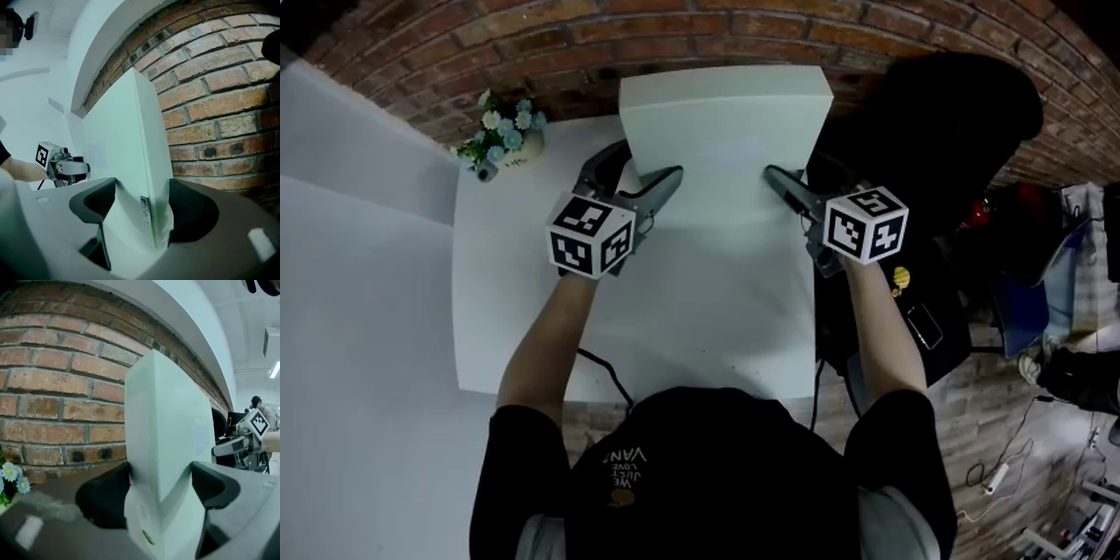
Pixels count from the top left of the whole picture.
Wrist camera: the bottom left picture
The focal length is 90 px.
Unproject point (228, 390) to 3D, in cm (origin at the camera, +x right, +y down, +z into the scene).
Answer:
(100.1, -34.8, 67.8)

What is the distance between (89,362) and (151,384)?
0.231 meters

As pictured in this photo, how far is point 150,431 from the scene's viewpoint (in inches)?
2.42

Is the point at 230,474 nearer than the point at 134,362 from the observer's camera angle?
Yes

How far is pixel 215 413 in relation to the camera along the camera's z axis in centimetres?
33.8

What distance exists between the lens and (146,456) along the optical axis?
0.209 feet

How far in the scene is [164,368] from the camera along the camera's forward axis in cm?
7.0

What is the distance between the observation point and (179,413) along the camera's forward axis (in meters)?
0.075

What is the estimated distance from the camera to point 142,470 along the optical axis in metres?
0.067

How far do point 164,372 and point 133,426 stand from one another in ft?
0.178

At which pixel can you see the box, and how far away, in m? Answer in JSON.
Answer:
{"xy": [168, 436], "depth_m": 0.064}

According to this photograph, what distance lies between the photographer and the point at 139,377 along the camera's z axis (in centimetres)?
7.3

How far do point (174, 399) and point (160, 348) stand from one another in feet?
1.203

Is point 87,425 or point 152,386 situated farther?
point 87,425

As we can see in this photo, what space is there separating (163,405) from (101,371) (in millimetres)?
231

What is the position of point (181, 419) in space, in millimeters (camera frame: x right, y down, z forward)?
(38, -1, 76)

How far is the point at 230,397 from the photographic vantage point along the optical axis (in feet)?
2.888

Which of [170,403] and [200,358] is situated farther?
[200,358]
